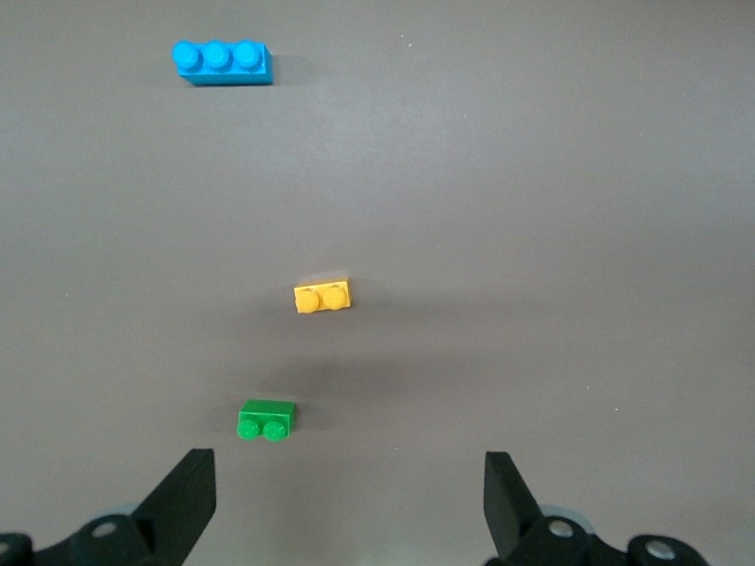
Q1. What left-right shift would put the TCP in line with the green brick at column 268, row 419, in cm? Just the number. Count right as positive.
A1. -12.9

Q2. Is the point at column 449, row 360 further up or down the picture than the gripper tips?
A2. up

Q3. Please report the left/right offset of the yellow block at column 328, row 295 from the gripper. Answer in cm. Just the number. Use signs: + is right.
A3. -5.1

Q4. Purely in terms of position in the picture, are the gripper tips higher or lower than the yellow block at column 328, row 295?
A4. lower

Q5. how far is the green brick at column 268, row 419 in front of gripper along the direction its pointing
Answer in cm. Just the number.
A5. 38.5

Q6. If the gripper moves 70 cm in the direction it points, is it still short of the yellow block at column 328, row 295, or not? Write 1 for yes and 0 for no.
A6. 0

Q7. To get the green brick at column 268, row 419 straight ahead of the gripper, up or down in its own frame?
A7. down

